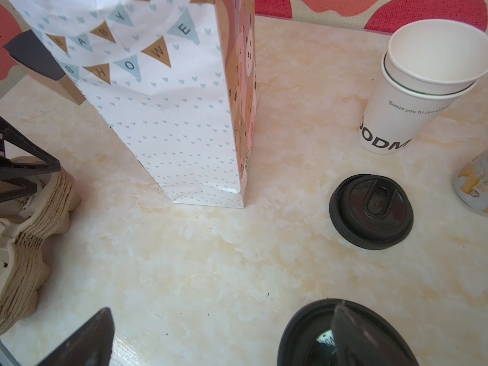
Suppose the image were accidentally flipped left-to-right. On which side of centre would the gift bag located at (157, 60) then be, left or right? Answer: Right.
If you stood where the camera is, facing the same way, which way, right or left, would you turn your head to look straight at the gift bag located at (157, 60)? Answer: Left.
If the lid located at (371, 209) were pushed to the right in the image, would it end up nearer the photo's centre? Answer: No.
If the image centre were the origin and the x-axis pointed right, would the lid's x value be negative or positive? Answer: Positive.
